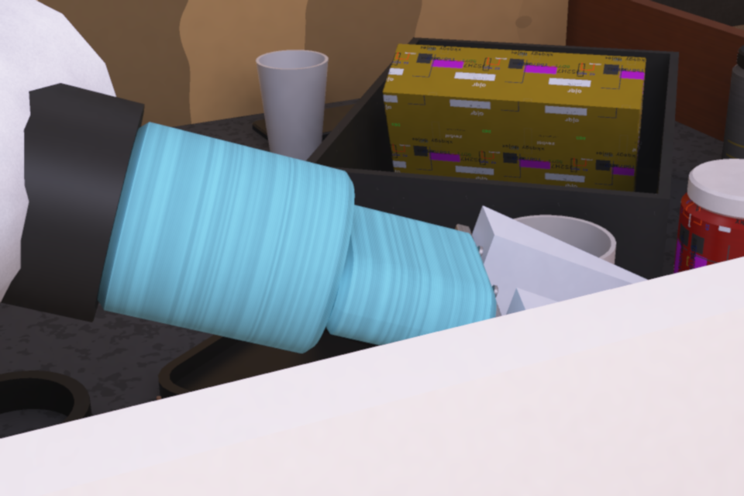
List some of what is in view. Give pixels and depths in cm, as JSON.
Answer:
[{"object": "cup", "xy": [293, 100], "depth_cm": 114.4}]

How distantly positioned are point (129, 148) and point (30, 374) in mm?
422

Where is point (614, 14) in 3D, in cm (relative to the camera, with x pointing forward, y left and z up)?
(140.3, -29.2, 28.1)

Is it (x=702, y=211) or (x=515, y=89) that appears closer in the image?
(x=702, y=211)

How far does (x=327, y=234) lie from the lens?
40.3 cm

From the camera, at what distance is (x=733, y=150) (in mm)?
1082

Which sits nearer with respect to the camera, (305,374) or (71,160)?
(305,374)

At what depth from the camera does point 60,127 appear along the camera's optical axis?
0.386 metres

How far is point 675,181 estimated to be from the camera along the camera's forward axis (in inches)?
44.75

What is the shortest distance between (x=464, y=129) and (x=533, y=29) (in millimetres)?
561

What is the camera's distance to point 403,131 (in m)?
0.961

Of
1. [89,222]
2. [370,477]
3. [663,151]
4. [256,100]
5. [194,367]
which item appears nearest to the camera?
[370,477]

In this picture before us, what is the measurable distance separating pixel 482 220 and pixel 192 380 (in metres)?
0.372

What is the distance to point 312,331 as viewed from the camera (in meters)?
0.412

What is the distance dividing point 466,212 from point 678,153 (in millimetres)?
466

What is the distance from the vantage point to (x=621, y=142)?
3.007 feet

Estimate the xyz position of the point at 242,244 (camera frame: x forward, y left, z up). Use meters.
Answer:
(0.396, 0.044, 0.001)

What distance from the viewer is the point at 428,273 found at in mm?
417
